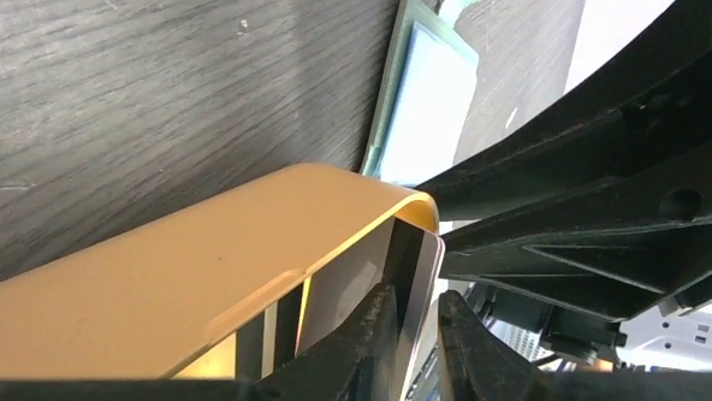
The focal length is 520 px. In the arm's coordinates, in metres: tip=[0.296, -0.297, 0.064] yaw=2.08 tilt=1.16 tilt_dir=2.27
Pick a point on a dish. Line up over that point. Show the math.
Dish: pixel (153, 287)
Going straight down, the gripper lands at: (345, 269)
Gap right in the image ~ -0.058 m
Gap up in the image ~ 0.050 m, after correcting for the viewing angle (in raw pixels, the point is below the landing spot)
Image right, in the arm's axes = (cos(yaw), sin(yaw)) = (cos(2.08), sin(2.08)) = (-0.487, 0.873)
Image up, in the arm's axes = (-sin(yaw), cos(yaw)) = (-0.873, -0.487)
Move = gap right * image right + gap up * image up = -0.058 * (-0.487, 0.873) + 0.050 * (-0.873, -0.487) = (-0.015, -0.075) m
Target = tip + move = (0.296, -0.297) + (-0.015, -0.075) = (0.281, -0.372) m
Distance to move = sqrt((-0.015)**2 + (-0.075)**2) = 0.076 m
Lined up before the move (within 0.02 m)? 0.076 >= 0.02, so no
